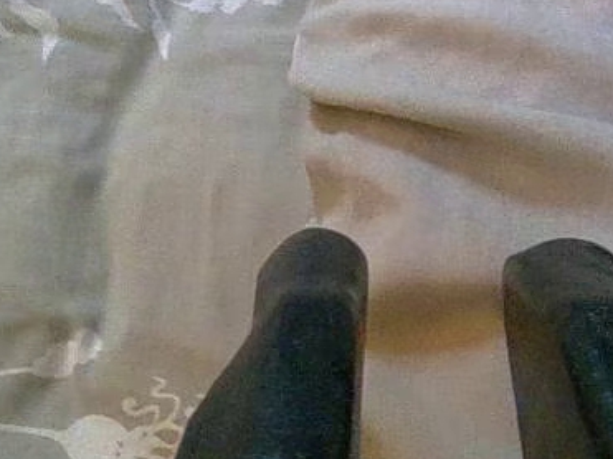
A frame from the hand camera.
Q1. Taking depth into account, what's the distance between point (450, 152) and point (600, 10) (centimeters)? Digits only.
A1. 5.4

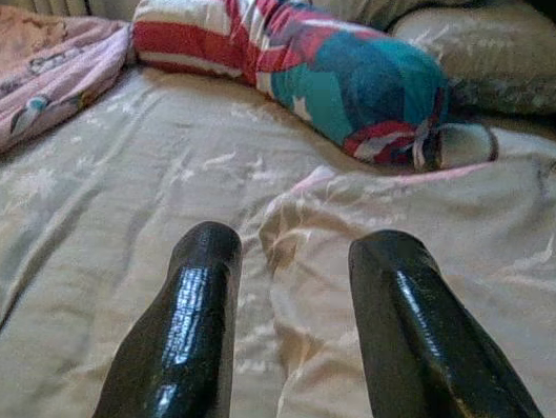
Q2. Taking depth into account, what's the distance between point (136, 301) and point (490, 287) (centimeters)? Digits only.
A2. 39.7

